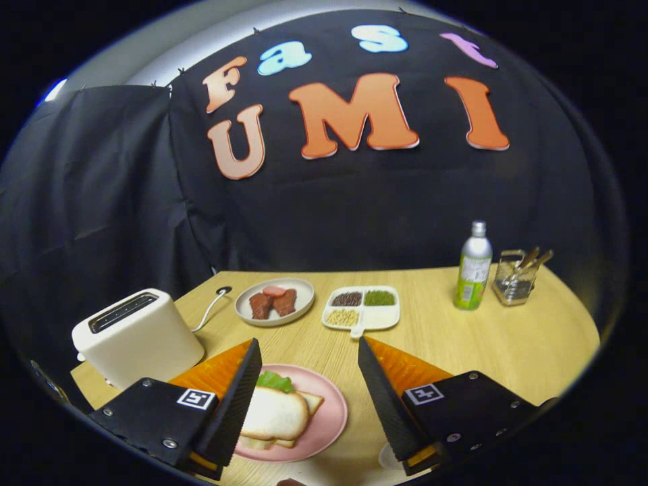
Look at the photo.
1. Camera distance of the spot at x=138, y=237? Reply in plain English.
Close to 82 centimetres.
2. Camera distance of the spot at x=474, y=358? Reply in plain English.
Close to 25 centimetres.
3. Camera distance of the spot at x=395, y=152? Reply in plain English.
Close to 59 centimetres.
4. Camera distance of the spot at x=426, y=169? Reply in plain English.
Close to 57 centimetres.
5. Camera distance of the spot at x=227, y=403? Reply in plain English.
Close to 6 centimetres.
